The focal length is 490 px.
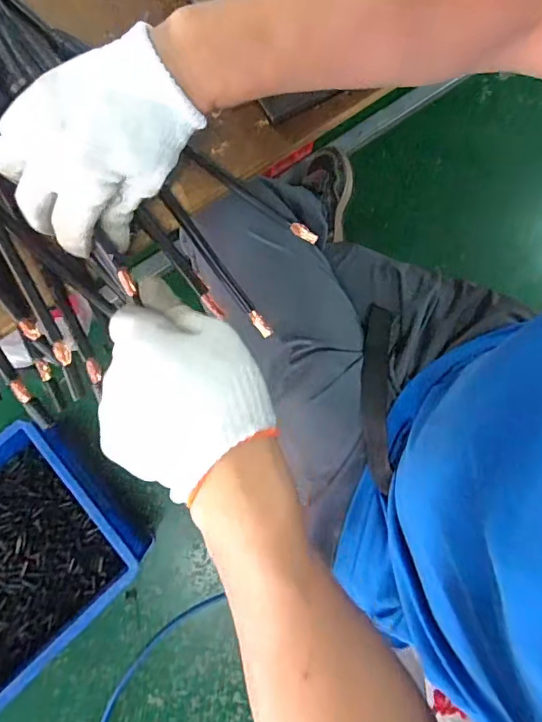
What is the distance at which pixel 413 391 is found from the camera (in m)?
0.498

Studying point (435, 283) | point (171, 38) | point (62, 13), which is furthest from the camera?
point (435, 283)

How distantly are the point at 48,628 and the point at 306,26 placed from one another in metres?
1.151

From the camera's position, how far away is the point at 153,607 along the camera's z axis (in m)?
1.163

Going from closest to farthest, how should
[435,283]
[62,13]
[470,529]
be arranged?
[470,529]
[62,13]
[435,283]

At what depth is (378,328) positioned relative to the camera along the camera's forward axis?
525 mm

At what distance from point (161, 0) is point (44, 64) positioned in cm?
14.1

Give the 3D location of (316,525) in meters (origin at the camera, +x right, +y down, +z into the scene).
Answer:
(0.046, 0.145, 0.517)

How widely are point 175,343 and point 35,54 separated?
10.58 inches

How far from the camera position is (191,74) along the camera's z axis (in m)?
0.269

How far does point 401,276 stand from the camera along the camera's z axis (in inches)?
22.34

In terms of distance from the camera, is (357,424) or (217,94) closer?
(217,94)

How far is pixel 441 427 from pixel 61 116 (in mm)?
357

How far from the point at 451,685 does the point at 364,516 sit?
13.4cm

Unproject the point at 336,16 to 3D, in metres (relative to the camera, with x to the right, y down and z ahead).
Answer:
(0.040, -0.212, 0.260)

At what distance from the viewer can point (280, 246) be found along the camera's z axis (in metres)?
0.489

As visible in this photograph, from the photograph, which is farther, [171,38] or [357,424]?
[357,424]

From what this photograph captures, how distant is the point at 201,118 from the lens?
0.293m

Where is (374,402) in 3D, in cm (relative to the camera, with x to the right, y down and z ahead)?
(10.2, 3.0, 49.0)

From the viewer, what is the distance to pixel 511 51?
0.273m

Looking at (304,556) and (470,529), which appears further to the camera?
(470,529)

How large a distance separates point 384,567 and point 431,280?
29.6 cm

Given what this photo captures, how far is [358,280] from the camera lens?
564mm
